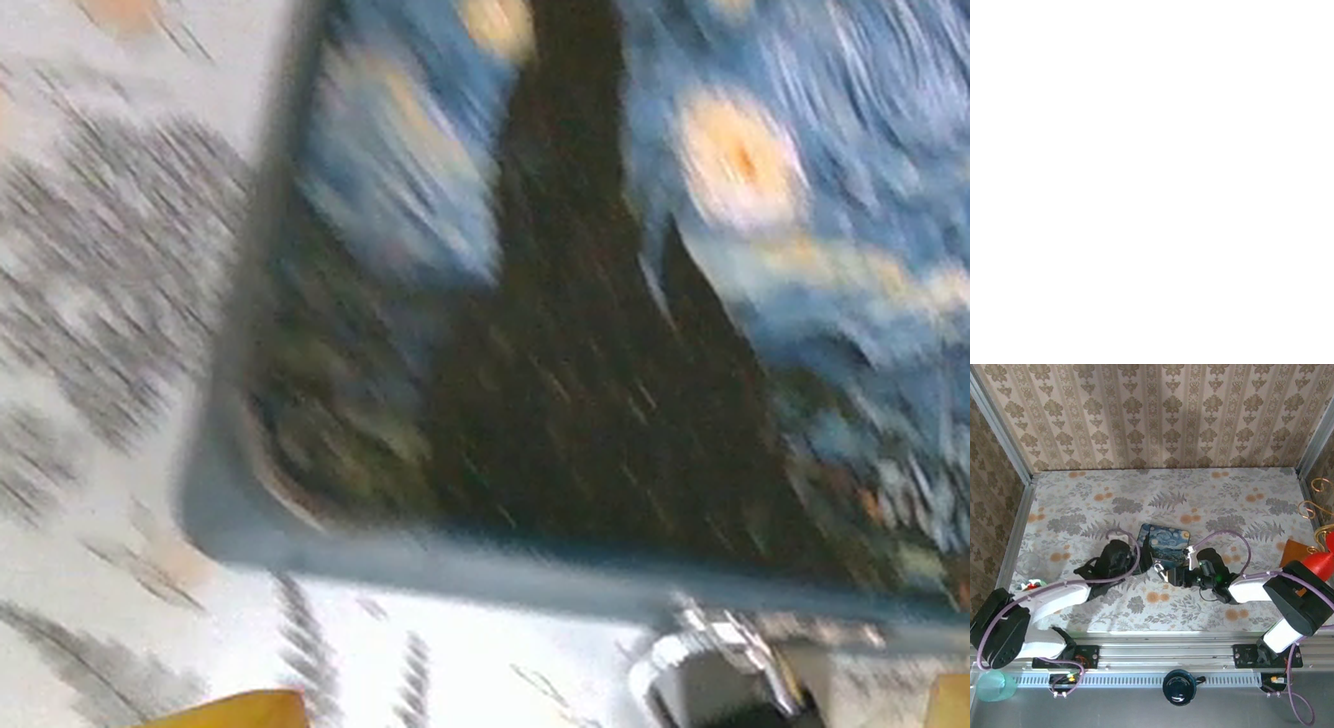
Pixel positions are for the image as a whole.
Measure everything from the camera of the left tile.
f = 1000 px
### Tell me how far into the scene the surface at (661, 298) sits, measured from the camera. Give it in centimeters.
approximately 12.8 centimeters

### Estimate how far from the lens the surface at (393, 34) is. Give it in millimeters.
approximately 122 millimeters

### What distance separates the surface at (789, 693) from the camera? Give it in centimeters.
approximately 18.1 centimeters

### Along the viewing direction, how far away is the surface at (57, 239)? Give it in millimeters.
approximately 176 millimeters

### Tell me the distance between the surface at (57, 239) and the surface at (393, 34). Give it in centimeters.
approximately 8.3 centimeters

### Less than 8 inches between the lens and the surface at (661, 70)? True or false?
true

